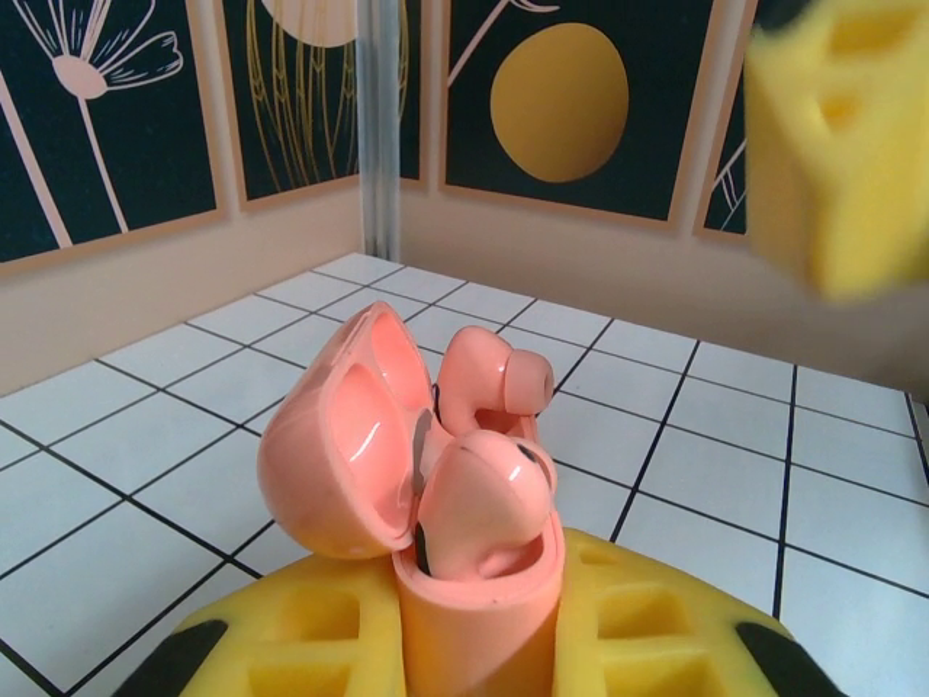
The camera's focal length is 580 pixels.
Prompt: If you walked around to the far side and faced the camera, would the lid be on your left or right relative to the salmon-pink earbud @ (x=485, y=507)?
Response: Right.

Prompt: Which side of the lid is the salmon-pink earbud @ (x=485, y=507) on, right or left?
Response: Right.

